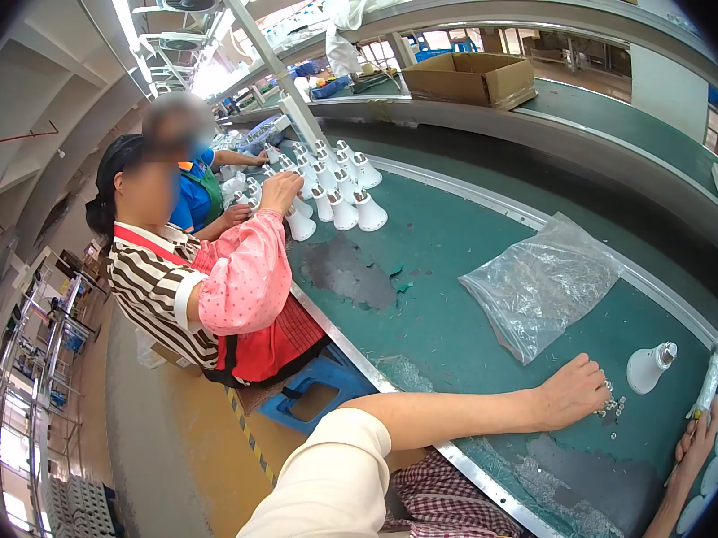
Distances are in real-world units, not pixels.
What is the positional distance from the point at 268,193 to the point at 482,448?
603 millimetres

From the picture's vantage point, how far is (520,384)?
292mm

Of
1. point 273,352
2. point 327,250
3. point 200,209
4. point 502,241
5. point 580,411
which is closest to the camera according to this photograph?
point 580,411

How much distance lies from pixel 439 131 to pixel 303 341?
0.72 meters

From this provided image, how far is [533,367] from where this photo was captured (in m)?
0.29

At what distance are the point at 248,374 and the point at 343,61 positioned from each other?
2.515 ft

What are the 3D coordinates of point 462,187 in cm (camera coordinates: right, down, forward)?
(22.1, -17.4, 54.1)

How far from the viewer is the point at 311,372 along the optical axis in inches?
31.41

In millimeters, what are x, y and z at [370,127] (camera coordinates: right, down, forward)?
(54, -606, 1065)

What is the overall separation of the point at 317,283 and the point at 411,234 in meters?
0.21

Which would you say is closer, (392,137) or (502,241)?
(502,241)

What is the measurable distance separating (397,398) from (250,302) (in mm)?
248

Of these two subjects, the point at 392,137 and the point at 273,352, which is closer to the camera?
the point at 273,352

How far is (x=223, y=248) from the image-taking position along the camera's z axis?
2.336 feet

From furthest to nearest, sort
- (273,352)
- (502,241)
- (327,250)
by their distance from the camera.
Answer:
(273,352) > (327,250) > (502,241)

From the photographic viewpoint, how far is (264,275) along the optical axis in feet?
1.35

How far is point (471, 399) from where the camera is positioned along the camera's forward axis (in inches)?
9.88

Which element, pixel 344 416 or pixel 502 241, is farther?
pixel 502 241

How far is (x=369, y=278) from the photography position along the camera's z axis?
0.50 meters

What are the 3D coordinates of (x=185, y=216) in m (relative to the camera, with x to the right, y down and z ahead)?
(-0.615, -0.192, 0.826)

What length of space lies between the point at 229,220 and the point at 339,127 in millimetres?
710

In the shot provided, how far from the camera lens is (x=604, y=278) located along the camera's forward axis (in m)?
0.30

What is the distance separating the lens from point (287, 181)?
0.57m
